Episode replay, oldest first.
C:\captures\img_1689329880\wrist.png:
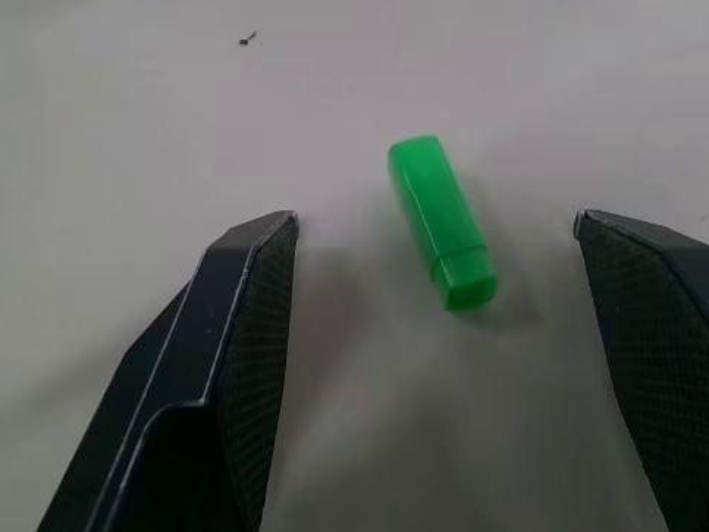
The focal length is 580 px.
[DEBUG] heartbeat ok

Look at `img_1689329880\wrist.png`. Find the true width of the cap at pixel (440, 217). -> Something like 0.010 metres.
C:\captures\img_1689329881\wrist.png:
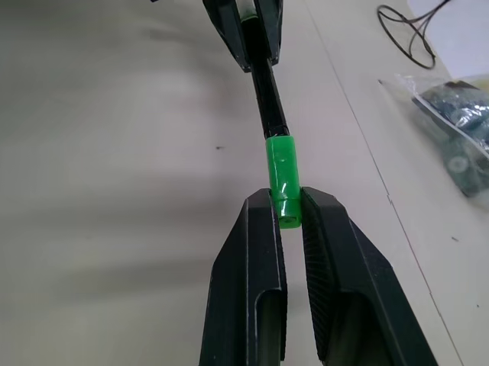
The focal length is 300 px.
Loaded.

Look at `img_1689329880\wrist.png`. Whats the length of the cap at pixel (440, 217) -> It comes to about 0.033 metres.
